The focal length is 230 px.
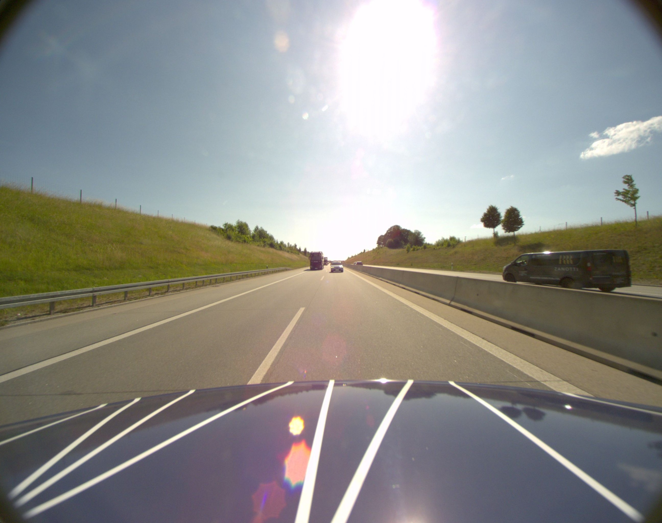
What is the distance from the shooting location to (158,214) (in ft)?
112

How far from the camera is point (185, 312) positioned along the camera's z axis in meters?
8.45

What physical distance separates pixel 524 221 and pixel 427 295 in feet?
107

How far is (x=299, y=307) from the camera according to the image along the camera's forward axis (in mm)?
8568

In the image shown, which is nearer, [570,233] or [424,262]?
[570,233]

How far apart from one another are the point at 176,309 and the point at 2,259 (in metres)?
7.49

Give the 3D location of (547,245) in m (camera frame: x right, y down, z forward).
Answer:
(24.86, -2.21, 26.79)

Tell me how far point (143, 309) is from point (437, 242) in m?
72.3

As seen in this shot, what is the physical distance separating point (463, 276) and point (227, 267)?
2504 centimetres

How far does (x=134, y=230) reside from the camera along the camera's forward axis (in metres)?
21.6

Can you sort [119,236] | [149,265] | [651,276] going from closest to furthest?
[651,276]
[149,265]
[119,236]

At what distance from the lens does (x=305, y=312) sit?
7680mm

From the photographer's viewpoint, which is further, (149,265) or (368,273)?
(368,273)

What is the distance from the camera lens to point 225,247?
3490cm

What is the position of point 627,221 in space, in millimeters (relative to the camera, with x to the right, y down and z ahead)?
(29533, -4293, 23238)

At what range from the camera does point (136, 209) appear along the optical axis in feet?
95.1

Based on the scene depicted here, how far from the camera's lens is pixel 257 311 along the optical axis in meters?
8.14

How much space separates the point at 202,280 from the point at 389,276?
1316 centimetres

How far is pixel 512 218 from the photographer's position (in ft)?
106

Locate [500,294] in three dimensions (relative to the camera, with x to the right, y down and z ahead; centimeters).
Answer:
(411, 73, 567)

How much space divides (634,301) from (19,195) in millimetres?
34723

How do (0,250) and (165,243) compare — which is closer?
(0,250)

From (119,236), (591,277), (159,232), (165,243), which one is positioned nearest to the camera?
(591,277)
